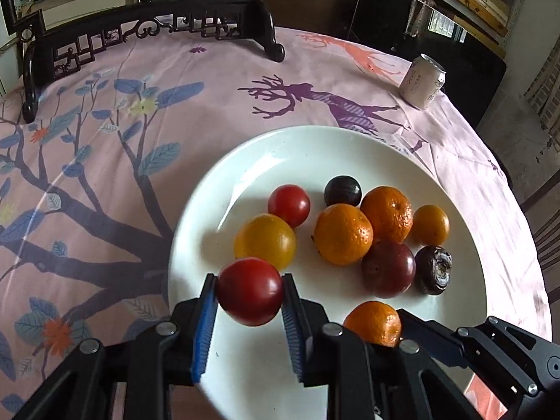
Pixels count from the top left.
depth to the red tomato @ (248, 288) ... 105 millimetres
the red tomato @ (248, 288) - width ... 31 millimetres
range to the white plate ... 123 millimetres
